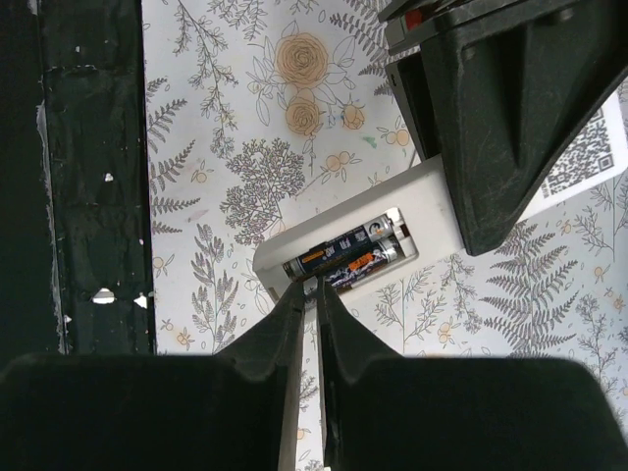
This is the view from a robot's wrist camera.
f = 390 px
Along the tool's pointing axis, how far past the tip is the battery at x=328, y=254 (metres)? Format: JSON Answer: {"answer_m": 0.011}
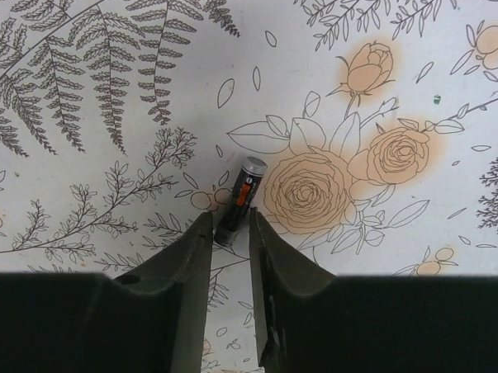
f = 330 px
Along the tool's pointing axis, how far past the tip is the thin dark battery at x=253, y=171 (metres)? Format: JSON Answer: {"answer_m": 0.008}
